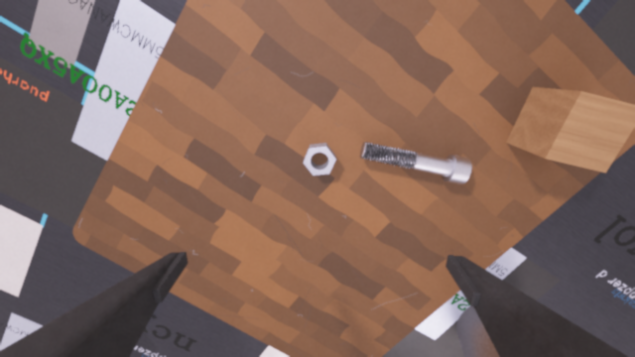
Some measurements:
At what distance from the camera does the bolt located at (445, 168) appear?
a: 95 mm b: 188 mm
b
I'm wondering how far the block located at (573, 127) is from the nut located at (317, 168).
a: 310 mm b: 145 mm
b
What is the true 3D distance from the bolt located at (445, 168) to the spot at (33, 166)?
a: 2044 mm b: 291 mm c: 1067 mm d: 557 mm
b
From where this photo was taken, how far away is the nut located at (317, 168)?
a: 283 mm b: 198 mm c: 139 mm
b
